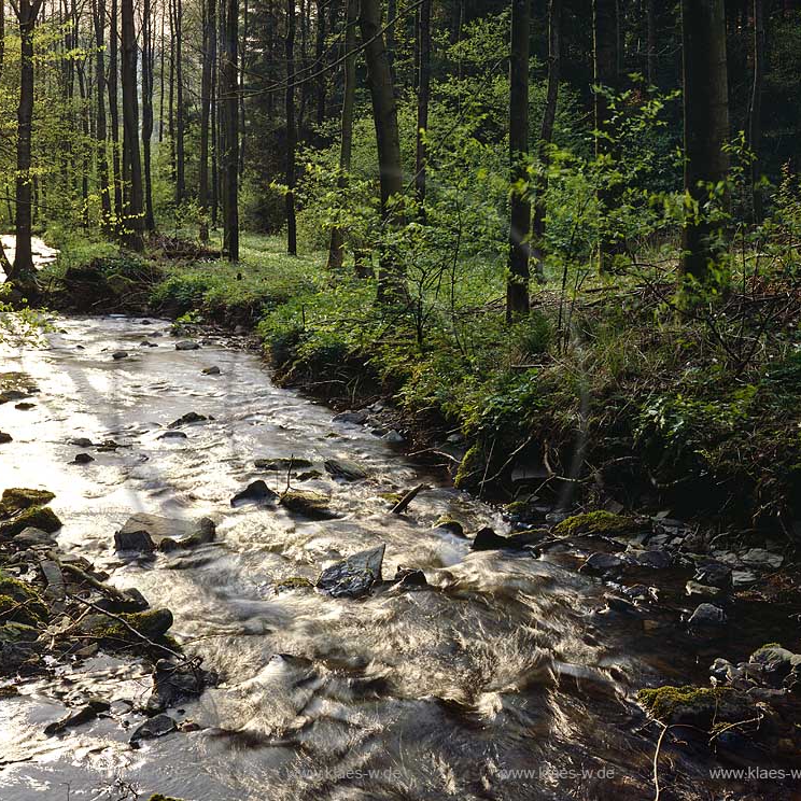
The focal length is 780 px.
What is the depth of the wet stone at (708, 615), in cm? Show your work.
Edges: (687, 620), (724, 618)
True size ≈ 23.3 cm
Size in the image = √((724 − 687)² + (620 − 618)²) = 37 px
Distance = focal length × true size ÷ size in the image = 780 × 23.3 ÷ 37 = 491.2 cm
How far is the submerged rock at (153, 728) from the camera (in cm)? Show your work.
Edges: (128, 741), (176, 721)
True size ≈ 26.0 cm
Size in the image = √((176 − 128)² + (741 − 721)²) = 52 px
Distance = focal length × true size ÷ size in the image = 780 × 26.0 ÷ 52 = 390.0 cm
